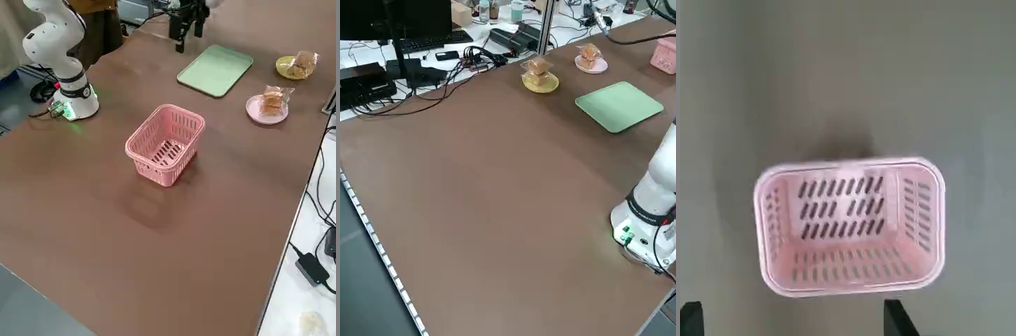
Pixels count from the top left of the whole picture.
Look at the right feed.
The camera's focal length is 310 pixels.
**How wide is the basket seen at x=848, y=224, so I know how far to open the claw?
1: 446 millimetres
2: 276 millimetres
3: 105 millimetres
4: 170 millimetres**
2

